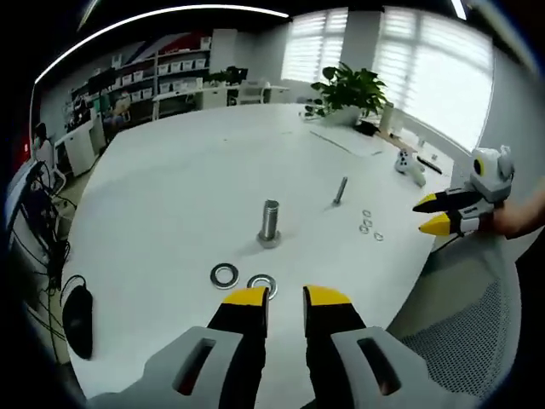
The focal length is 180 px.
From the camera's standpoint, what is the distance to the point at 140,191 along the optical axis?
30.5 centimetres

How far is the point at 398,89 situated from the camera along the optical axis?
1.59 meters

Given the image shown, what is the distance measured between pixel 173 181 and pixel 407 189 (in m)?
0.61

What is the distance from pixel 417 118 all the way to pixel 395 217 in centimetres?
221.0

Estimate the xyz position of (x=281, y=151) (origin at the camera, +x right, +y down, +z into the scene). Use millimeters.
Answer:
(-1, -157, 494)

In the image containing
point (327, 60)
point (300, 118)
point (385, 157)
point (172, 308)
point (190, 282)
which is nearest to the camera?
point (172, 308)

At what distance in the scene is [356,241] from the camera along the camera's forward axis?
27.4cm

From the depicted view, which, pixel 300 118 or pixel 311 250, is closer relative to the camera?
pixel 311 250

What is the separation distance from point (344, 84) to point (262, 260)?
95.6 cm

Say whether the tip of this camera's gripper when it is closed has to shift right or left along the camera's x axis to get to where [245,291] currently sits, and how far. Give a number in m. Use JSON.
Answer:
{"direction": "left", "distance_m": 0.018}

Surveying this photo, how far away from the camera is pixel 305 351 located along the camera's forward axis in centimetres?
14.6

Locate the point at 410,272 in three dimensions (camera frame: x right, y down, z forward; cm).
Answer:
(21.3, 10.9, 22.9)

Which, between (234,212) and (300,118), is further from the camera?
(300,118)

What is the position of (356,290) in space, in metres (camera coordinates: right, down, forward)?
(0.100, 0.112, 0.208)

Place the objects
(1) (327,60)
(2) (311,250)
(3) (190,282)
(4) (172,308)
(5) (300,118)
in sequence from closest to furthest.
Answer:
(4) (172,308) < (3) (190,282) < (2) (311,250) < (5) (300,118) < (1) (327,60)

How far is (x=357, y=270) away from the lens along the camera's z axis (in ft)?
0.76

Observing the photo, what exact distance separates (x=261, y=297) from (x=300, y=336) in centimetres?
12.2

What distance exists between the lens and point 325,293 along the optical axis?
0.09 metres

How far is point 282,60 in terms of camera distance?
3.20m

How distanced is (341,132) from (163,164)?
721mm

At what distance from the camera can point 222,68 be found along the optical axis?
3699mm

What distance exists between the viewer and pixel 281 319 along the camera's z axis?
6.89 inches

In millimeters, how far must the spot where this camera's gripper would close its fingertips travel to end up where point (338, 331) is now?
71

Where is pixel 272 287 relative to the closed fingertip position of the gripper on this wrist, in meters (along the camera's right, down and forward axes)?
(-0.009, 0.048, 0.080)

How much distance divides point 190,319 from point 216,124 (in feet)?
2.31

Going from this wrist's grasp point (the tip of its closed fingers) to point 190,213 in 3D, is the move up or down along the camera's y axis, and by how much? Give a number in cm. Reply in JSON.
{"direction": "up", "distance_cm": 3.9}
